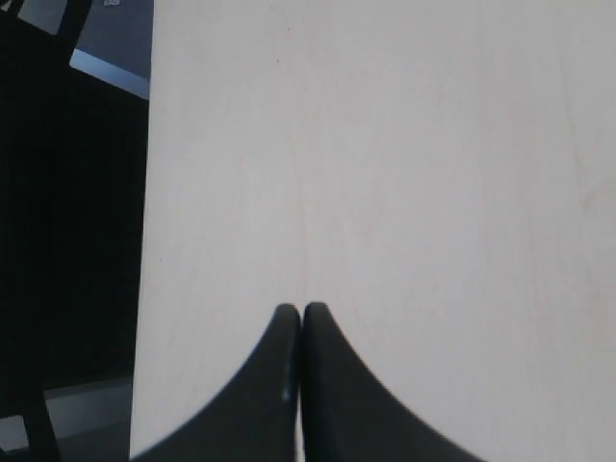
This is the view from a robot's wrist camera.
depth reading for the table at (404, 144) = 0.284m
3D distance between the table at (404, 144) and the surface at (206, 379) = 0.174m
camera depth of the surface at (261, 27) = 0.291m
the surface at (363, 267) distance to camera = 0.270m
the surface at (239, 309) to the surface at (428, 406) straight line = 0.116m
